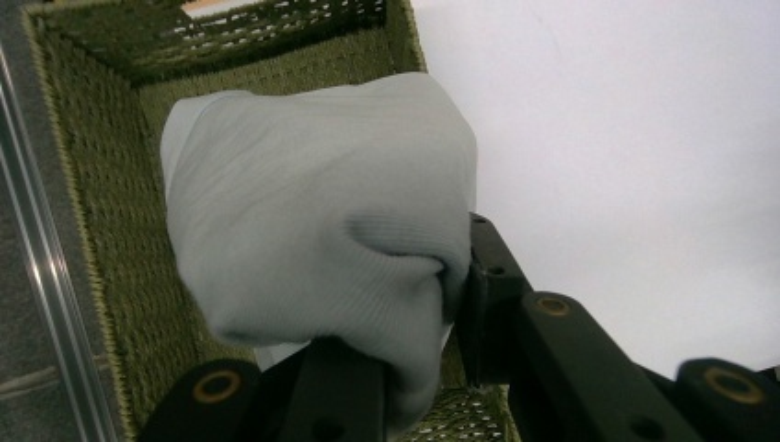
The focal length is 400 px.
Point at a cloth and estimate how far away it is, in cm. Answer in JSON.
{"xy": [321, 192], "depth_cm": 7.5}
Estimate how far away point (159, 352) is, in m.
0.310
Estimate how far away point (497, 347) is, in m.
0.082
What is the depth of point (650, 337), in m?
0.399
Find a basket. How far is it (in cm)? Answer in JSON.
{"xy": [127, 58], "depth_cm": 33.9}
